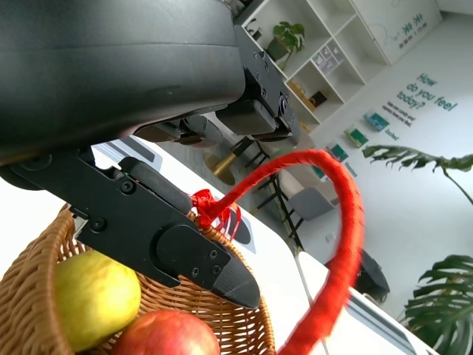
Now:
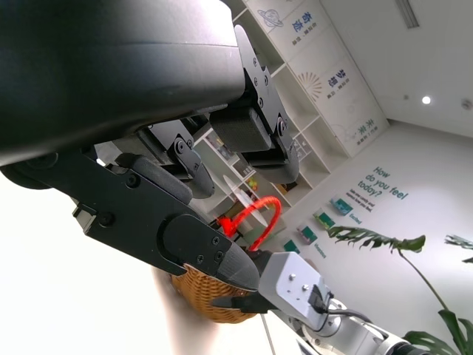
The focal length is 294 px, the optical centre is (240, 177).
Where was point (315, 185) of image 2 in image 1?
[348, 99]
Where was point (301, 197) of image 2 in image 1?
[331, 113]
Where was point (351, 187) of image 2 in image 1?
[389, 99]
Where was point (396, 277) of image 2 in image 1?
[433, 196]
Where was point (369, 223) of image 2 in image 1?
[407, 139]
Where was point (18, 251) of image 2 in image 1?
out of view
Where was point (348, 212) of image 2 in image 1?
[384, 128]
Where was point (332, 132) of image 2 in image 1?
[371, 33]
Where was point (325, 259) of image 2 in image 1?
[356, 178]
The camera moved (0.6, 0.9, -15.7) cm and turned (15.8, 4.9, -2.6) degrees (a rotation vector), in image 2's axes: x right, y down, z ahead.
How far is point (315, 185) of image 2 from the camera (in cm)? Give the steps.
Same point in image 1: (348, 99)
Lens distortion: small
Corrected for the turn = (348, 99) rotated by (-15.8, -4.9, 2.6) degrees = (319, 187)
Disparity in x = 319 - 315 = 4 px, too small to triangulate
Estimated depth: about 424.0 cm
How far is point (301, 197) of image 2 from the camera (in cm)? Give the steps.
Same point in image 1: (331, 113)
Lens distortion: small
Corrected for the turn = (331, 113) rotated by (-15.8, -4.9, 2.6) degrees = (303, 199)
Disparity in x = 303 - 301 = 2 px, too small to triangulate
Estimated depth: about 425.2 cm
